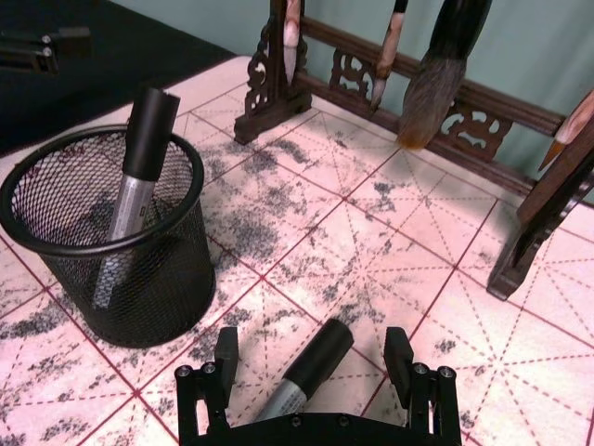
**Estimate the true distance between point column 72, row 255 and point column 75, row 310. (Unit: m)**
approximately 0.110 meters

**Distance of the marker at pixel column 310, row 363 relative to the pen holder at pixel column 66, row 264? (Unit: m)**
approximately 0.131 meters

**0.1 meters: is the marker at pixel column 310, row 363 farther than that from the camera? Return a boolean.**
true

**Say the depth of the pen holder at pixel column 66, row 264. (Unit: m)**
approximately 0.158 meters

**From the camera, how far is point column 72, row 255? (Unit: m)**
approximately 0.143 meters

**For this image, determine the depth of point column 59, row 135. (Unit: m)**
approximately 0.347 meters

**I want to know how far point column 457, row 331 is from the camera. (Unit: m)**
approximately 0.237 meters

